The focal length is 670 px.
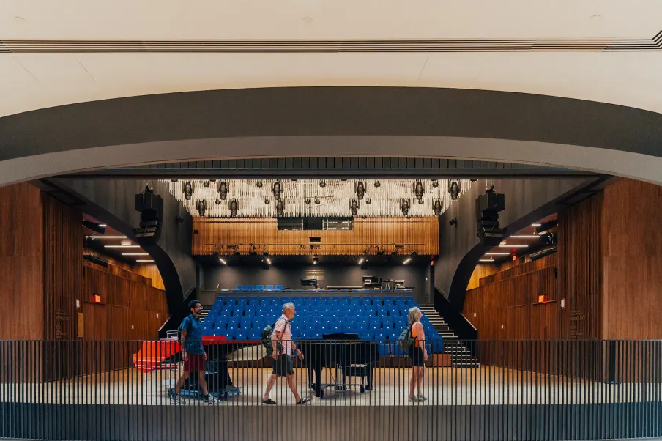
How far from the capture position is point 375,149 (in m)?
8.15

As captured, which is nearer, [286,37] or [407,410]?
[286,37]

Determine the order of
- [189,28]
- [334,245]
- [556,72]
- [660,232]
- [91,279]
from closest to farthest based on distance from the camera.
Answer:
1. [189,28]
2. [556,72]
3. [660,232]
4. [91,279]
5. [334,245]

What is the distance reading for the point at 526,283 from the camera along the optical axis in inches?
723

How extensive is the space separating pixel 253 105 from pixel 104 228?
9806 millimetres

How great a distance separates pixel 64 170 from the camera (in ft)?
27.3

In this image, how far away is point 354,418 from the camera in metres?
8.38

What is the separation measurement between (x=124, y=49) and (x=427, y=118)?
3498 mm

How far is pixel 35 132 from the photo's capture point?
8.23m

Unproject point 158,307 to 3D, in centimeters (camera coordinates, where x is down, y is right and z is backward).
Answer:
(323, -643, -2460)

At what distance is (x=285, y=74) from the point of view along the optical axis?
764cm

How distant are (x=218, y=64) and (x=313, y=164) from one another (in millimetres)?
3948

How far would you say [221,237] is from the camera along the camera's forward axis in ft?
73.1

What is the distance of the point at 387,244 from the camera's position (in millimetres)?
22537

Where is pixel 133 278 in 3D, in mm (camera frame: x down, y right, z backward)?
(1857, -6307, -21062)

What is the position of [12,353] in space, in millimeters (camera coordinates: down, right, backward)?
(1749, -4192, -8566)

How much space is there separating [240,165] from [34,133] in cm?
341

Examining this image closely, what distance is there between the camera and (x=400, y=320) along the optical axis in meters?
16.8

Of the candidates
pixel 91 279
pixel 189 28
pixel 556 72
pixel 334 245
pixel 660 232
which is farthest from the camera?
pixel 334 245

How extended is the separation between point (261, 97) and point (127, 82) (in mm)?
1561

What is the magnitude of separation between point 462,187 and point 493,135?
36.9 ft

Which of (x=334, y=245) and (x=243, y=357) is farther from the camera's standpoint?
(x=334, y=245)

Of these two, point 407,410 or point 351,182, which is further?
point 351,182
